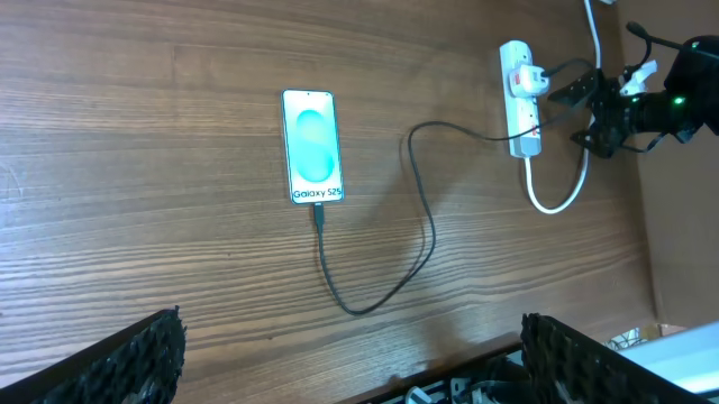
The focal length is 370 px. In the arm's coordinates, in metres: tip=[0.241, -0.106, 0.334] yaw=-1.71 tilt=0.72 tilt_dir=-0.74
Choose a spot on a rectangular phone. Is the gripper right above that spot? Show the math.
Rectangular phone: pixel (308, 106)
Where the gripper would land: (219, 266)
Error right in the picture: about 0.095 m
Error up in the picture: about 0.202 m
Picture right, in the arm's axes = (cos(yaw), sin(yaw)) = (cos(-1.71), sin(-1.71)) = (-0.139, -0.990)
Picture up, in the arm's axes = (-sin(yaw), cos(yaw)) = (0.990, -0.139)
Move = error right * picture right + error up * picture up = 0.095 * (-0.139, -0.990) + 0.202 * (0.990, -0.139) = (0.187, -0.122) m
Target = tip + move = (0.241, -0.106) + (0.187, -0.122) = (0.428, -0.228) m
Distance to move = sqrt(0.187^2 + (-0.122)^2) = 0.223 m
Lined up (within 0.02 m)? 0.223 >= 0.02, so no
